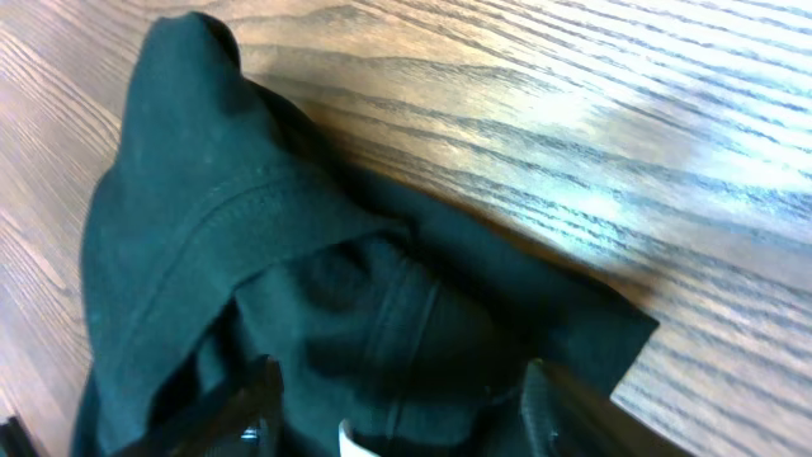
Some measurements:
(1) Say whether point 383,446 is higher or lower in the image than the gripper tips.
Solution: In the image, point 383,446 appears lower than the gripper tips.
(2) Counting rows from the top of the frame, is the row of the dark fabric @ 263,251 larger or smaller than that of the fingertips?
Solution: The row number is smaller for the dark fabric @ 263,251.
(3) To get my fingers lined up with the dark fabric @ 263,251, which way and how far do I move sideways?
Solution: Something like 3.6 cm to the left.
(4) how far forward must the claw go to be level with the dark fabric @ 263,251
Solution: That'd be 2.1 cm.
